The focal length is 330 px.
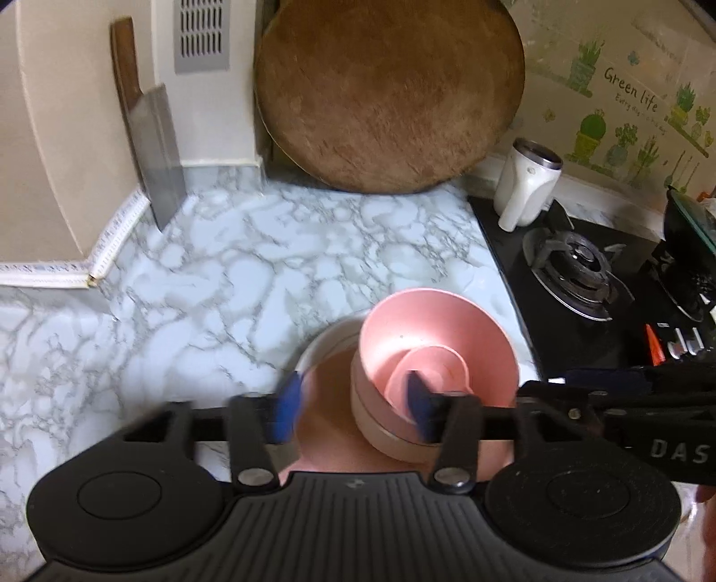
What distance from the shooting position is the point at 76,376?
261mm

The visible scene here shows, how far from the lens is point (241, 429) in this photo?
0.263 feet

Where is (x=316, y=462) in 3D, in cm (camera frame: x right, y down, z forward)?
(-2.7, 11.9, 22.2)

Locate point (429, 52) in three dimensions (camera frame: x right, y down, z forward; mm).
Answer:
(97, -318, 339)

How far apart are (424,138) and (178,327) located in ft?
1.365

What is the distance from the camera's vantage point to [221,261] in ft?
1.293

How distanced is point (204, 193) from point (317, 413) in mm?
405

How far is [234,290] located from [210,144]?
239mm

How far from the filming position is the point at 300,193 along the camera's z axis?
0.508 meters

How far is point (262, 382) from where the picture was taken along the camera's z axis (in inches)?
11.84

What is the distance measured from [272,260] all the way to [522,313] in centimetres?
32.5

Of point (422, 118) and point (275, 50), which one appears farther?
point (422, 118)

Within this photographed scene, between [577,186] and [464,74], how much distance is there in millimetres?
462

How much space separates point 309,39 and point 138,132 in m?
0.237

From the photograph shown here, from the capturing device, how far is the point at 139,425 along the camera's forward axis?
75 millimetres

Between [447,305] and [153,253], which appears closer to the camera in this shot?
[447,305]

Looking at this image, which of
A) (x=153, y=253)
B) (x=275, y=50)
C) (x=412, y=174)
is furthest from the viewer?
(x=412, y=174)

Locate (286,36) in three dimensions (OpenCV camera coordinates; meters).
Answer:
(-0.081, -0.312, 0.305)

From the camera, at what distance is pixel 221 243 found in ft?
1.359

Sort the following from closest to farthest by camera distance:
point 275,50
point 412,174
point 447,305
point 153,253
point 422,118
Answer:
point 447,305, point 275,50, point 153,253, point 422,118, point 412,174

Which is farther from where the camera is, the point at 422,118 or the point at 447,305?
the point at 422,118

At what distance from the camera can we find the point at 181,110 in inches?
14.82

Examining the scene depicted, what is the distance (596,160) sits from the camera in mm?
580
